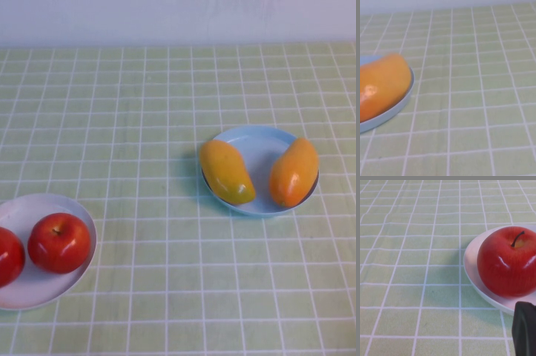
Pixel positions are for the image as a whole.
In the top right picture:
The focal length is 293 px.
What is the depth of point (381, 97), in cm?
38.5
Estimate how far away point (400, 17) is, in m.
0.715
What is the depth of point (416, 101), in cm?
43.1
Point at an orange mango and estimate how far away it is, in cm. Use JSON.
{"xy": [374, 88], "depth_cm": 38.2}
